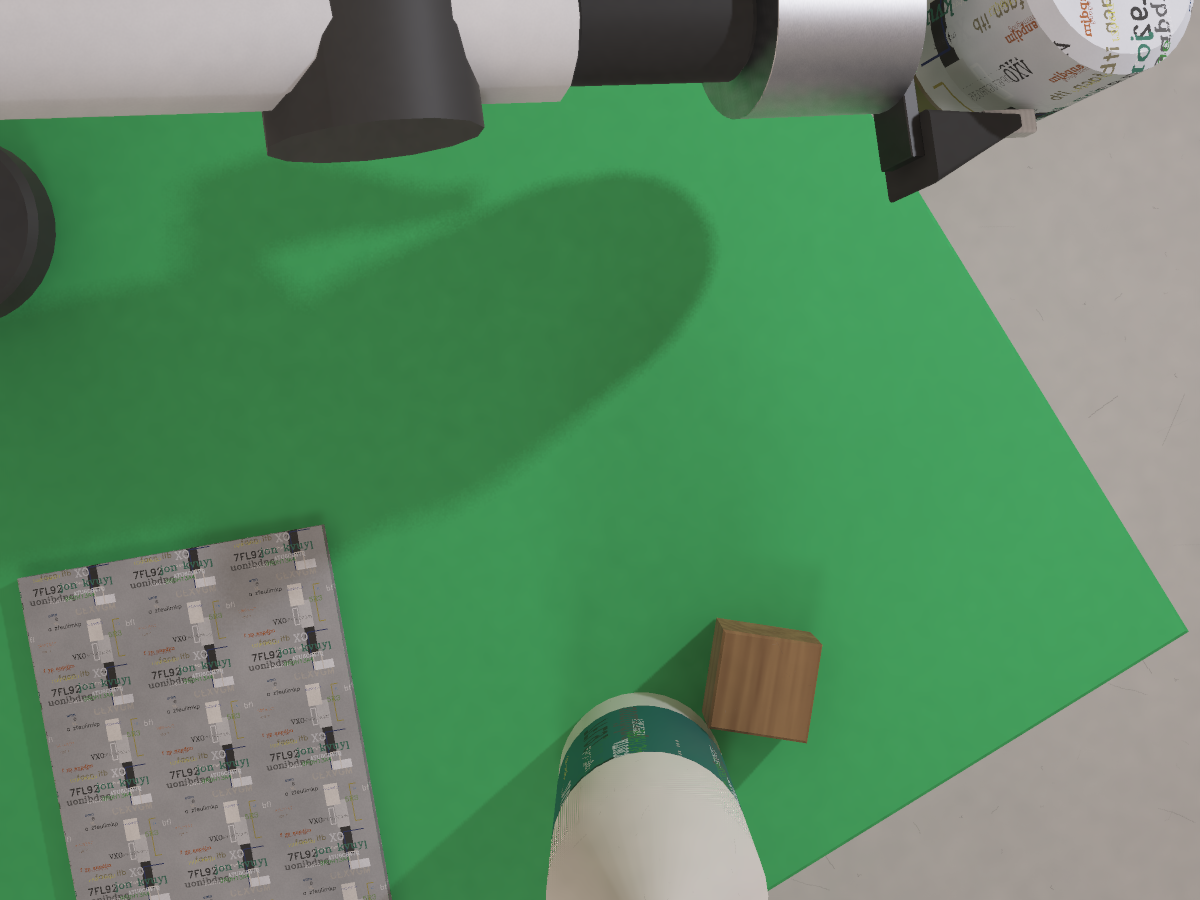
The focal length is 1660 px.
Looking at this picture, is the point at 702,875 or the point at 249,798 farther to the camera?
the point at 249,798

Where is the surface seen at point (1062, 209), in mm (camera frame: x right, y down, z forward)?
(455, -237, 1639)

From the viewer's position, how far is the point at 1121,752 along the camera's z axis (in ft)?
5.418

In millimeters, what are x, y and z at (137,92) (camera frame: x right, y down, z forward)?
(-144, -111, 517)

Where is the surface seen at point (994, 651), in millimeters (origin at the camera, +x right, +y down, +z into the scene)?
(211, 108, 888)

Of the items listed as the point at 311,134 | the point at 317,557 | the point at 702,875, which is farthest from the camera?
the point at 317,557

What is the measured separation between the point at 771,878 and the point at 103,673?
37.1cm

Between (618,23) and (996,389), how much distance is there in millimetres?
382

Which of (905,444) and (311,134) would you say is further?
(905,444)

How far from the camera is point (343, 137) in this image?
0.560 m

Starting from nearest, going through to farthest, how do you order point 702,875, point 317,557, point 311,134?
point 311,134, point 702,875, point 317,557

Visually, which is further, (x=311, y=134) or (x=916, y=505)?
(x=916, y=505)

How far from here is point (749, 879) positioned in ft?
2.116

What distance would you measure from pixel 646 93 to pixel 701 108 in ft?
0.099

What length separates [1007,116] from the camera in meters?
0.655

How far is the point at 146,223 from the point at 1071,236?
103.9 centimetres

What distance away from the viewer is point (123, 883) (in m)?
0.881

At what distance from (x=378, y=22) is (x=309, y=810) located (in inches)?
18.94

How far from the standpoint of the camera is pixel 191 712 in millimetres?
879

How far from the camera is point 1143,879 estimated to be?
5.428 ft

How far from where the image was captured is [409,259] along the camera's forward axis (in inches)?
34.76

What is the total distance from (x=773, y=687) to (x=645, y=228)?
9.82 inches

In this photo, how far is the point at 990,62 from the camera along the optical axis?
25.53 inches
